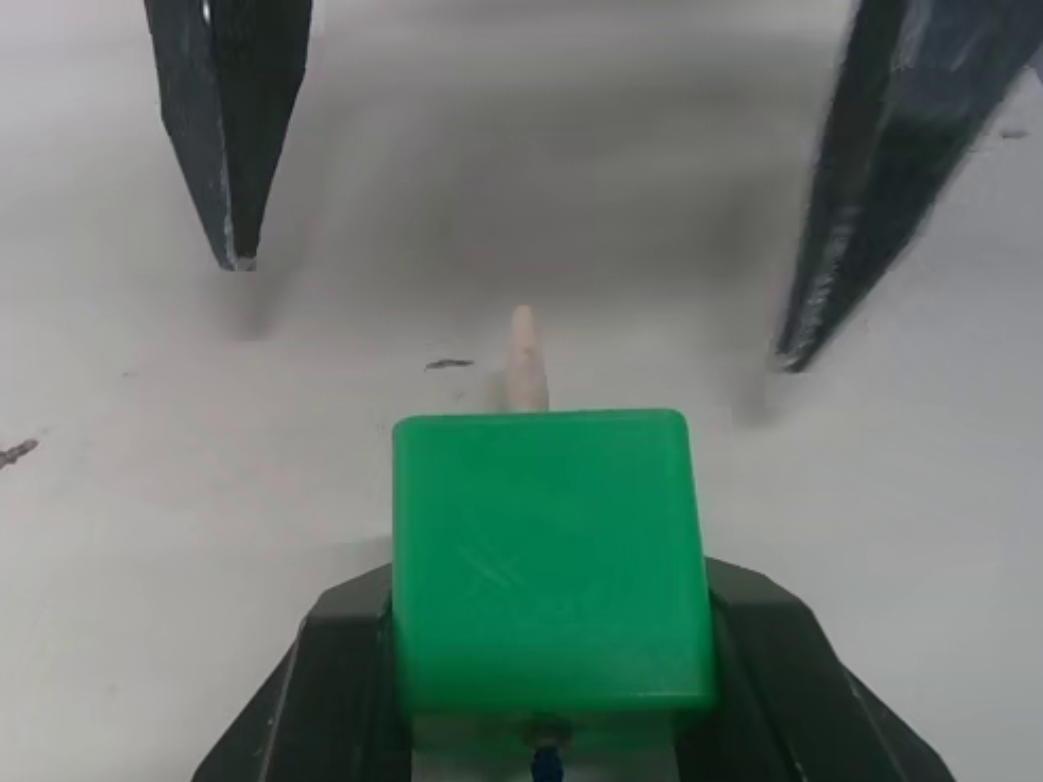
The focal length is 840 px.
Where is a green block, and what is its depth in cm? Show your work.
Location: (554, 554)
Edges: (392, 591), (705, 570)
Size in the image = sqrt((705 - 392)^2 + (591 - 570)^2) = 314 px
Physical size: about 2.8 cm
Depth = focal length * physical size / size in the image = 840 * 2.8 / 314 = 7.5 cm
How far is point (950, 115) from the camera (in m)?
0.082
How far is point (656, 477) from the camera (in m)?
0.078
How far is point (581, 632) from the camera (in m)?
0.073
